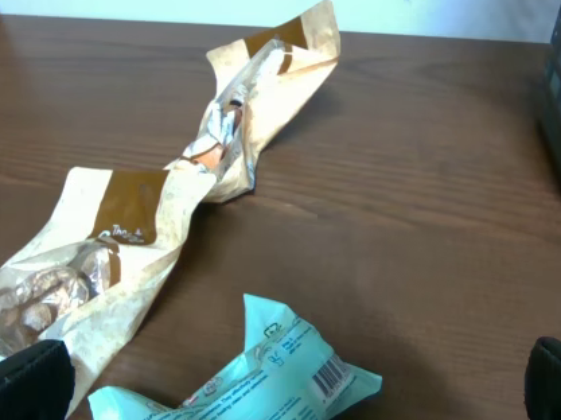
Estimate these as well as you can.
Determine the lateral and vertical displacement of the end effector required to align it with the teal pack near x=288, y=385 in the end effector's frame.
0.2 inches right, 3.1 inches down
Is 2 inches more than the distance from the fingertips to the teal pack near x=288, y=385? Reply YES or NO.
NO
